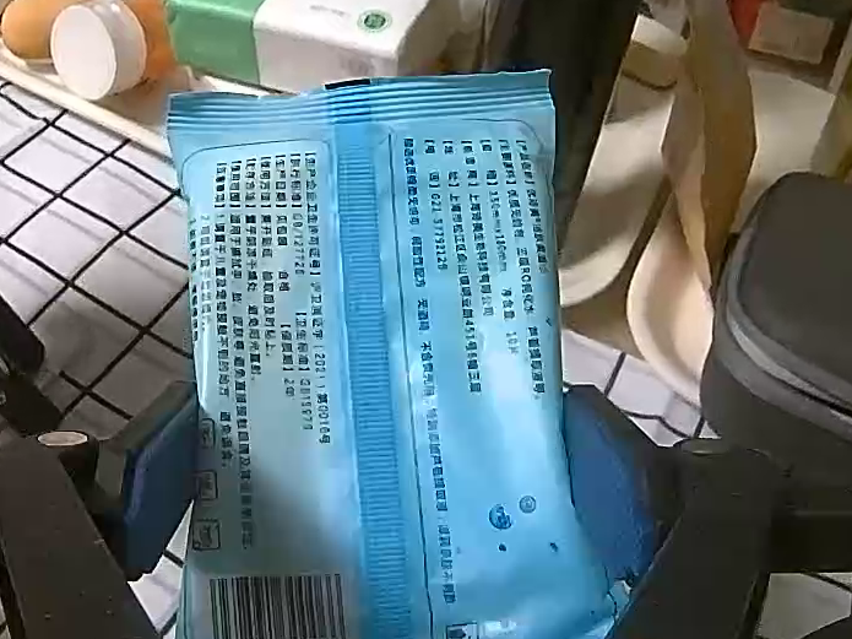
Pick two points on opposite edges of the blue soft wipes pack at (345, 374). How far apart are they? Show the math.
Physical span ~ 5.1 cm
Edge pixels: (197, 378), (560, 369)
Span in pixels = sqrt((560 - 197)**2 + (378 - 369)**2) = 363 px
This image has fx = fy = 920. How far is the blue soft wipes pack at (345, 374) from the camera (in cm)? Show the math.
Distance from the camera = focal length * physical span / span in pixels = 920 * 5.1 / 363 = 12.9 cm
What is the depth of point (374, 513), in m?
0.117
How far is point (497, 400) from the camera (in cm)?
12.4
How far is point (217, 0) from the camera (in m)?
0.453
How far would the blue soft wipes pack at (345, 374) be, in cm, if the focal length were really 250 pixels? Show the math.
Distance from the camera = focal length * physical span / span in pixels = 250 * 5.1 / 363 = 3.5 cm
